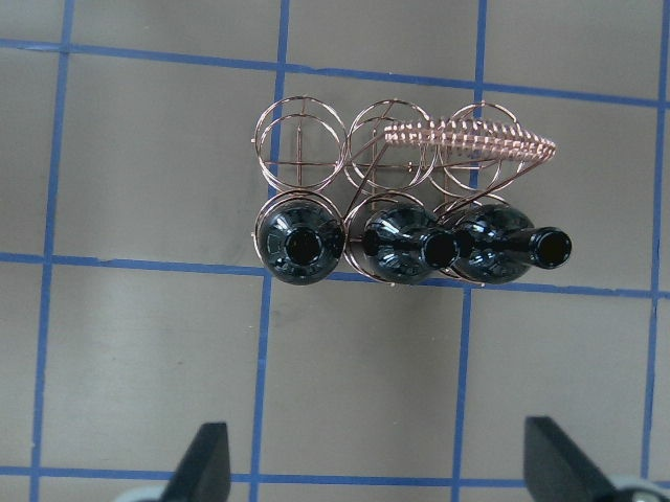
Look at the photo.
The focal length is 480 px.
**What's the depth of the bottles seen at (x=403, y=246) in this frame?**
About 37.7 cm.

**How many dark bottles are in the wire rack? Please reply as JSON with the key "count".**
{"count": 3}

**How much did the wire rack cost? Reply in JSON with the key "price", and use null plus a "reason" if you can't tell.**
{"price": null, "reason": "The photo doesn't show what the rack cost, so I can't tell."}

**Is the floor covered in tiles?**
Yes, square tiles.

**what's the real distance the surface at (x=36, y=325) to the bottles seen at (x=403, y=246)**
Around 43.2 cm, point to point.

